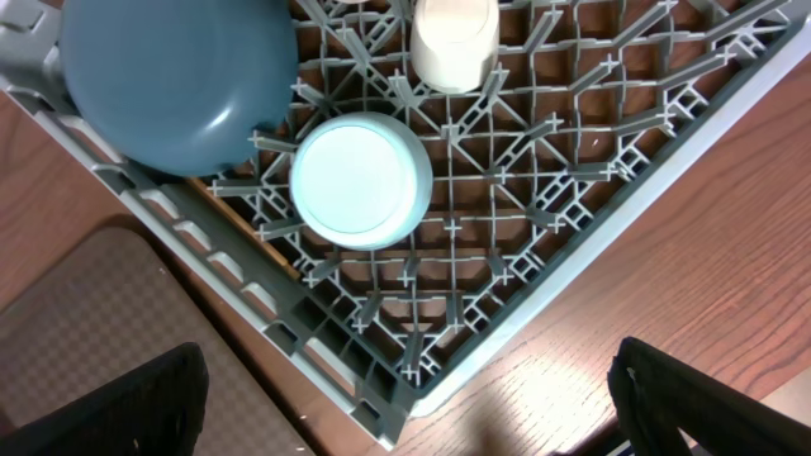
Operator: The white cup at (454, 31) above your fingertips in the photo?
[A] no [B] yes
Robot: [B] yes
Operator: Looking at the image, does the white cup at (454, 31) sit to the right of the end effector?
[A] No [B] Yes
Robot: [B] Yes
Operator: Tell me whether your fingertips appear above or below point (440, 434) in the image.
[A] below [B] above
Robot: [B] above
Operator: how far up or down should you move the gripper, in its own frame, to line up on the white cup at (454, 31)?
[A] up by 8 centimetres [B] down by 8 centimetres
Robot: [A] up by 8 centimetres
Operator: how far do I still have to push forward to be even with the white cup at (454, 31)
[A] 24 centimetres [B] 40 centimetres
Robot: [A] 24 centimetres
